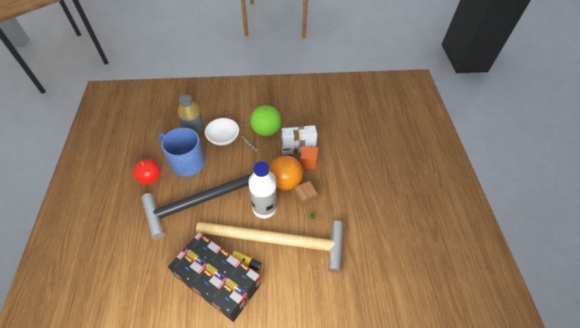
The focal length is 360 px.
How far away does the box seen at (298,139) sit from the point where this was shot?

89.1 cm

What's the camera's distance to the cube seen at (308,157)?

88.2 cm

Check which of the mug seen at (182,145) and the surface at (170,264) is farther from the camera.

the mug seen at (182,145)

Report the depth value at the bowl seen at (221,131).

97.4 cm

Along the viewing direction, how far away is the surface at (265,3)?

259.1 cm

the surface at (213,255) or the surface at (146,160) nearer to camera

the surface at (213,255)

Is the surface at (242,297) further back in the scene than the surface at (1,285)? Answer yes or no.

no

